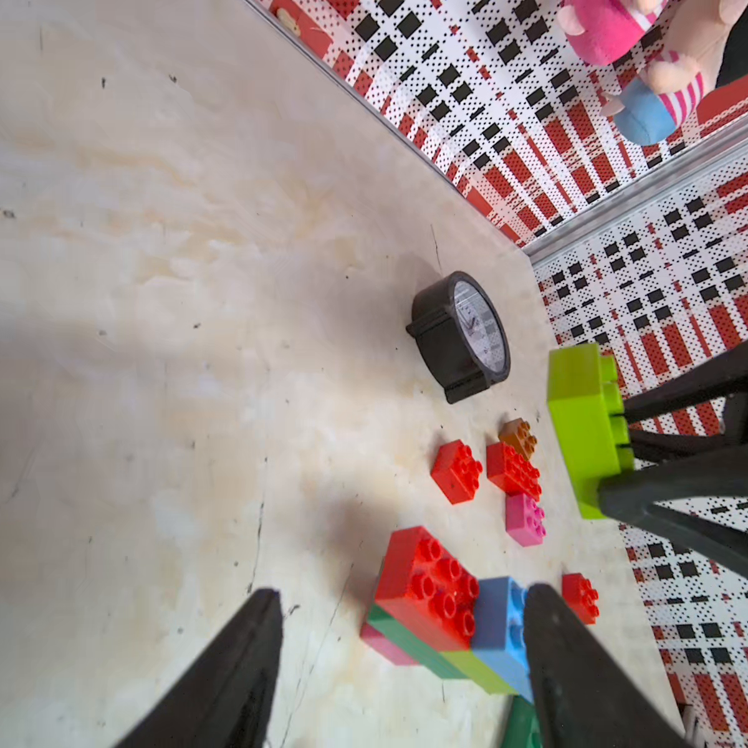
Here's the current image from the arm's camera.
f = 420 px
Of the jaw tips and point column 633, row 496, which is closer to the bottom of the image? The jaw tips are closer to the bottom edge than point column 633, row 496.
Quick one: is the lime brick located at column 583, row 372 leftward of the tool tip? no
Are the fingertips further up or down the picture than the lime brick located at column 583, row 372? The fingertips are further down in the picture.
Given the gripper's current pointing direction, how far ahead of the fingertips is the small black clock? In the pointing direction, the distance still to close between the jaws and the small black clock is 0.260 m.
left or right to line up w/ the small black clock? To bring the tool in line with the small black clock, nudge it right.
